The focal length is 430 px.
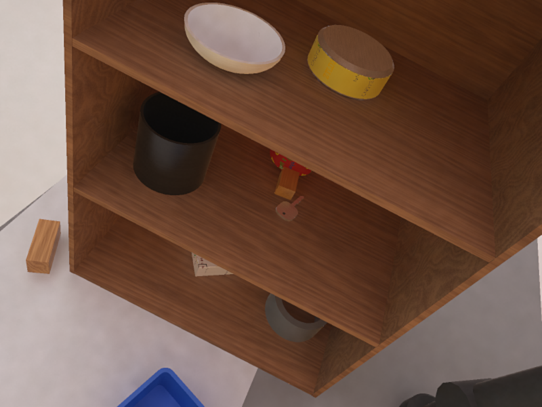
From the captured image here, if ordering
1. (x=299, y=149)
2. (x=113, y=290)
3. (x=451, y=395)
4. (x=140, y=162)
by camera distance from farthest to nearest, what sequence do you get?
(x=113, y=290)
(x=451, y=395)
(x=140, y=162)
(x=299, y=149)

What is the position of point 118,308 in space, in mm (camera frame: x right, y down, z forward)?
(-218, 151, 615)

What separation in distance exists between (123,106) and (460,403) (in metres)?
0.552

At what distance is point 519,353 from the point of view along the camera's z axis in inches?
32.09

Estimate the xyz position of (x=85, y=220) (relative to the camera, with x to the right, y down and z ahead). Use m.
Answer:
(-0.245, 0.023, 0.566)

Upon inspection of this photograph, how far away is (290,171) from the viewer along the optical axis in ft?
1.948

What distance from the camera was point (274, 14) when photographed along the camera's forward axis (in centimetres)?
49.4

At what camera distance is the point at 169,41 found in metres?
0.391

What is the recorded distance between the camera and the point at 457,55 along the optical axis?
51.8cm

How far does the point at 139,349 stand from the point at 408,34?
0.537 meters

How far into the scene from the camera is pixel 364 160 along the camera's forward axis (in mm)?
376

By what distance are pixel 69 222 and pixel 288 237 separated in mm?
275

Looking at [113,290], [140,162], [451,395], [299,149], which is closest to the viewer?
[299,149]

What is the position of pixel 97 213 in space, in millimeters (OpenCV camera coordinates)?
(-240, 14, 595)

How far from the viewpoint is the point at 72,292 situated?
0.609 metres

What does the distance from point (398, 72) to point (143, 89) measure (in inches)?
12.23

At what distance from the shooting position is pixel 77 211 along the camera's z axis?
0.528 metres

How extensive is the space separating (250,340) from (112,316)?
0.201 meters

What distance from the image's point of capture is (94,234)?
2.053ft

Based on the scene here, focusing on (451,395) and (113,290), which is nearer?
(451,395)

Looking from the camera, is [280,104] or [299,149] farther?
[280,104]

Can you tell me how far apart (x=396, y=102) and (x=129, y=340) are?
463 millimetres

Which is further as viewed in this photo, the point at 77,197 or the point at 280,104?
the point at 77,197
